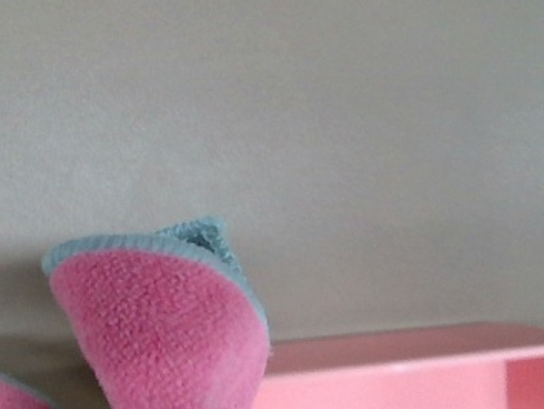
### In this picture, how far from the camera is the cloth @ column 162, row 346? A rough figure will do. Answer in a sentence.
From the look of it, the cloth @ column 162, row 346 is 131 millimeters from the camera.

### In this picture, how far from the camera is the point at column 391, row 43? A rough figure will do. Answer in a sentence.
Along the camera's viewing axis, the point at column 391, row 43 is 361 millimeters out.

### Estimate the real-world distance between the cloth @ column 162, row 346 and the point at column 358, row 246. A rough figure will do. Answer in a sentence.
A string stretched from the cloth @ column 162, row 346 to the point at column 358, row 246 would measure 233 millimeters.

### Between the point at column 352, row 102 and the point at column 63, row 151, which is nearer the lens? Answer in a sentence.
Comparing the point at column 63, row 151 with the point at column 352, row 102, the nearer to the camera is the point at column 63, row 151.

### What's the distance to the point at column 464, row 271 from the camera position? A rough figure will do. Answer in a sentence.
From the viewpoint of this photo, the point at column 464, row 271 is 373 millimeters away.

